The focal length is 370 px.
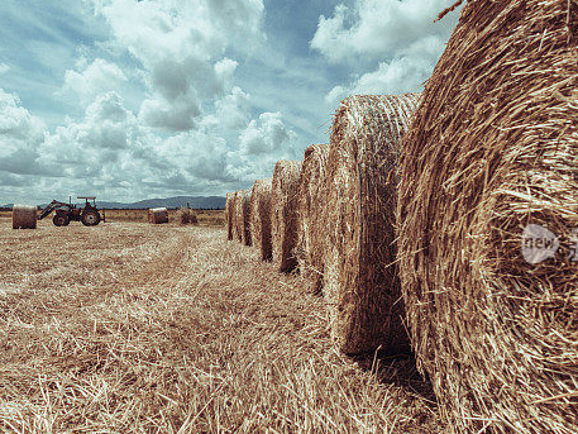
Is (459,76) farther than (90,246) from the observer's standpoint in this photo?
No

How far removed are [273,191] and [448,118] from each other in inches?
199

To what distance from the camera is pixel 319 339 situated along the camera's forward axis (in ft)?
10.8

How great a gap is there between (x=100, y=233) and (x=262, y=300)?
47.4ft

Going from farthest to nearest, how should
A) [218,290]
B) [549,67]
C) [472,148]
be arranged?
1. [218,290]
2. [472,148]
3. [549,67]

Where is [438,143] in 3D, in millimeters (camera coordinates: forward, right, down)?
(2159, 858, -408)

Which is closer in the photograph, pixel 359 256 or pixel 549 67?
pixel 549 67

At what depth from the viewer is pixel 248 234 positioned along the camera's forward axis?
1036 cm

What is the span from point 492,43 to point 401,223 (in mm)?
1074

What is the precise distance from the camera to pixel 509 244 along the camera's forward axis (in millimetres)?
1789

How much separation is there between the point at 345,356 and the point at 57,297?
3.81 m

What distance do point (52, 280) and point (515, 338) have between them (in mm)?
6373

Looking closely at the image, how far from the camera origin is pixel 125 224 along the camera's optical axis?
2654cm

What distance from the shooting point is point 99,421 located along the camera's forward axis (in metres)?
2.11

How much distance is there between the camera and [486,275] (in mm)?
1884

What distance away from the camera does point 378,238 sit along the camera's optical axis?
2.80m

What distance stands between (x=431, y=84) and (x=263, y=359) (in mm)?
2222

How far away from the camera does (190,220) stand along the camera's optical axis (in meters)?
29.6

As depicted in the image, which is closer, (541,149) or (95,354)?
(541,149)

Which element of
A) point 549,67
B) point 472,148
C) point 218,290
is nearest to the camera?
point 549,67

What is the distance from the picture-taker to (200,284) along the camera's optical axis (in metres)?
4.91

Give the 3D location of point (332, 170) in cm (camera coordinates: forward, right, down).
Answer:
(392, 45, -46)

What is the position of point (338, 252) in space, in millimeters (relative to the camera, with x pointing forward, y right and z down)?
(3467, 465, 350)
